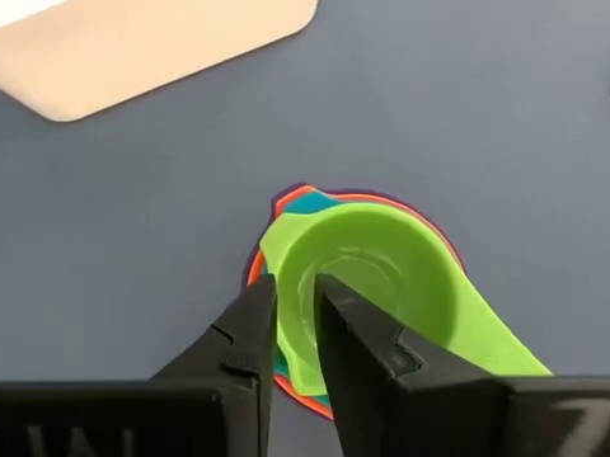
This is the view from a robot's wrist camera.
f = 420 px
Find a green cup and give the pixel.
(370, 286)
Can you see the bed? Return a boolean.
False
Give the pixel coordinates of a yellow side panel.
I don't see the yellow side panel anywhere in the frame.
